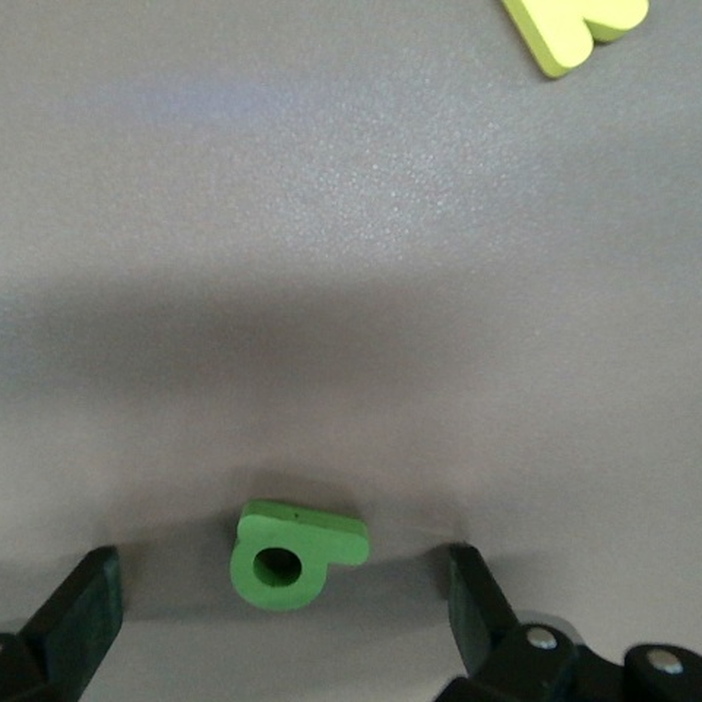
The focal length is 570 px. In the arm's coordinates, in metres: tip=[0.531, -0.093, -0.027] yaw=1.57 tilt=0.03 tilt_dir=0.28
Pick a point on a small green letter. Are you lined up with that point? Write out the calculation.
Small green letter: pixel (285, 549)
Going straight down, the gripper lands at: (286, 559)
Offset right in the picture ≈ 0.001 m
Offset up in the picture ≈ 0.013 m
Picture right, in the arm's axes = (cos(yaw), sin(yaw)) = (cos(1.57), sin(1.57)) = (0.001, 1.000)
Picture up, in the arm's axes = (-sin(yaw), cos(yaw)) = (-1.000, 0.001)
Move = offset right × picture right + offset up × picture up = 0.001 × (0.001, 1.000) + 0.013 × (-1.000, 0.001) = (-0.013, 0.001) m
Goal = tip + move = (0.531, -0.093) + (-0.013, 0.001) = (0.518, -0.092) m
Length of the move = √((-0.013)² + 0.001²) = 0.013 m
Lined up (within 0.02 m)? 0.013 < 0.02, so yes
